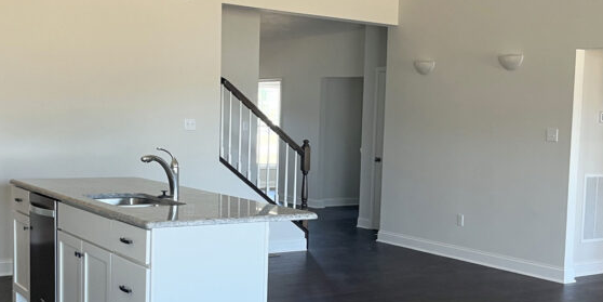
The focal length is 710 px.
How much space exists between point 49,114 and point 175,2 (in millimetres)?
1509

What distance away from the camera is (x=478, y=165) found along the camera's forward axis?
22.9 feet

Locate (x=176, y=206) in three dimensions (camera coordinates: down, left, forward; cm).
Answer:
(27, 62, 353)

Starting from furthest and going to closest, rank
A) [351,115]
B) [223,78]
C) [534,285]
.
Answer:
[351,115] > [223,78] > [534,285]

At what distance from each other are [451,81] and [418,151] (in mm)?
836

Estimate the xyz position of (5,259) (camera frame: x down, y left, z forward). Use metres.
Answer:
(0.89, 2.44, 5.84)

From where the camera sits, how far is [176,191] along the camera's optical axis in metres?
3.84

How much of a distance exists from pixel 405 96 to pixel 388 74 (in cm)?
39

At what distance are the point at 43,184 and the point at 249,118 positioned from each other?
394 centimetres

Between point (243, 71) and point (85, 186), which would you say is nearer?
point (85, 186)

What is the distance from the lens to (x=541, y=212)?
6367mm

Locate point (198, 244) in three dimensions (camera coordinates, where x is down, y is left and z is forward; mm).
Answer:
(413, 459, 3149)

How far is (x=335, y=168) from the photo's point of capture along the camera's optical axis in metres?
11.1

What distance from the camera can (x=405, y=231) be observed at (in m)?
7.77

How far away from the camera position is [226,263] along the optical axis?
3.24 metres

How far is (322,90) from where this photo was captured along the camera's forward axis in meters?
10.7

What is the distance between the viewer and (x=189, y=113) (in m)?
6.64

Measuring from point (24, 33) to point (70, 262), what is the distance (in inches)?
108

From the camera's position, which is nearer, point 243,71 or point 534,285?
point 534,285

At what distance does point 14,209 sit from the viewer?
15.5 feet

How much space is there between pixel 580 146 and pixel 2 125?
16.3ft

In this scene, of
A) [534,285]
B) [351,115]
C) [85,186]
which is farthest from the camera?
[351,115]
